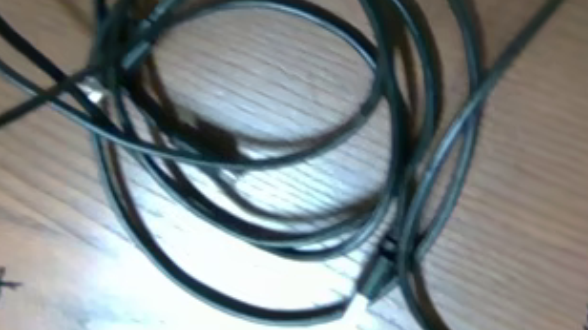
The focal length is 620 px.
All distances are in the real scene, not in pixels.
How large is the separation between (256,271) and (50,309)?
10.1cm

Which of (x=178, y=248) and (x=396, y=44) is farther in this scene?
(x=178, y=248)

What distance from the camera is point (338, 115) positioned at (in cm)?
23.9

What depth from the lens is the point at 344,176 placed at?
0.800 ft

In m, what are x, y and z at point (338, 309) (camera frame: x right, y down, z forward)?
(0.018, 0.057, 0.256)

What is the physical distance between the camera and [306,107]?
0.24 meters

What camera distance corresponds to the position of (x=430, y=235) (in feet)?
0.79

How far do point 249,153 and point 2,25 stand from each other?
123mm

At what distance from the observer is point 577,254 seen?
0.23 m

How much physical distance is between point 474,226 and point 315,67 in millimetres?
84

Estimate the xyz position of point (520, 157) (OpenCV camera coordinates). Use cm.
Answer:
(8.2, -0.3, 22.9)

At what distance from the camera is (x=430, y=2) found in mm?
223

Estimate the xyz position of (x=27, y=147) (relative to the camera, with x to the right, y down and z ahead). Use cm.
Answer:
(-11.8, -0.8, 27.1)

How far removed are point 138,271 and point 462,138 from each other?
14.7cm

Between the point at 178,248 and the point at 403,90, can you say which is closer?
the point at 403,90

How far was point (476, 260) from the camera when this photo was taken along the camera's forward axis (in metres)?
0.24

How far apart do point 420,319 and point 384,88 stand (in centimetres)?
9.1

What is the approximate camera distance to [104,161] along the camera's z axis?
26.3 cm

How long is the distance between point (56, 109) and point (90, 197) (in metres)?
0.04

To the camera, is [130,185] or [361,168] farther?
[130,185]

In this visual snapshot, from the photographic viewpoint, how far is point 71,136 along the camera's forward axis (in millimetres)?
265

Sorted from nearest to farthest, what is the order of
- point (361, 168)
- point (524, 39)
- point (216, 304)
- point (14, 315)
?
point (524, 39), point (361, 168), point (216, 304), point (14, 315)

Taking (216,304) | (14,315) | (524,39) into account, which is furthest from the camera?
(14,315)
